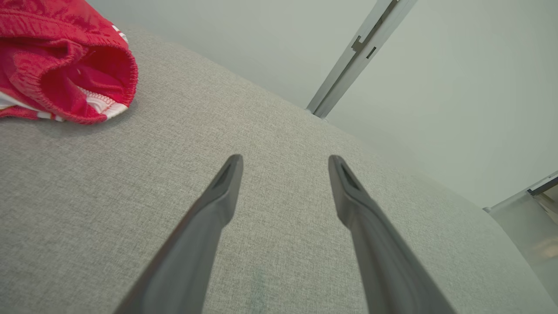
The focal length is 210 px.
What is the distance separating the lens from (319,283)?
7.22 inches

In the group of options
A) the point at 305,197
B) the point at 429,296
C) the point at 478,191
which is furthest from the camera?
the point at 478,191

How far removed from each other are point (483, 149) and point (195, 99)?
3.222 ft

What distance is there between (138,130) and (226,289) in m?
0.163

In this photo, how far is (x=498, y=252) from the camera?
15.38 inches

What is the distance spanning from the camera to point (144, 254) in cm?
14.3

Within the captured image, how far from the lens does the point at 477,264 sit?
31.5cm

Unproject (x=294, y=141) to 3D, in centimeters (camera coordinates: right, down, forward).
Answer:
(2.3, -1.2, 30.4)

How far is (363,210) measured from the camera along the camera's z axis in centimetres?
7.3

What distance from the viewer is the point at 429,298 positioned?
5.0 cm

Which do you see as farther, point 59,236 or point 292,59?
point 292,59

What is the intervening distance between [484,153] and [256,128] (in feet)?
3.033

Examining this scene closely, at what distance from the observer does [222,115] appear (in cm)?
27.1

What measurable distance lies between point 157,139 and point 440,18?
2.291 feet

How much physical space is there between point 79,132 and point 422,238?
16.16 inches

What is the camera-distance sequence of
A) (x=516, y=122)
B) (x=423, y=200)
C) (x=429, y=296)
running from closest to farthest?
(x=429, y=296) < (x=423, y=200) < (x=516, y=122)

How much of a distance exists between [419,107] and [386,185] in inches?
18.71

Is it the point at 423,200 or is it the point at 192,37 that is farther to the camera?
the point at 192,37

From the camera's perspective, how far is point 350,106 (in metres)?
0.699

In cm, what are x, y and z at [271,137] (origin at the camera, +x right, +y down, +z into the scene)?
(-1.0, -1.8, 28.6)

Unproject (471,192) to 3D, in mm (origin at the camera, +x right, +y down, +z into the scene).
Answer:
(830, 181, 885)

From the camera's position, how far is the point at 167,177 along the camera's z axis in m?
0.184

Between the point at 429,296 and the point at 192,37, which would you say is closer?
the point at 429,296
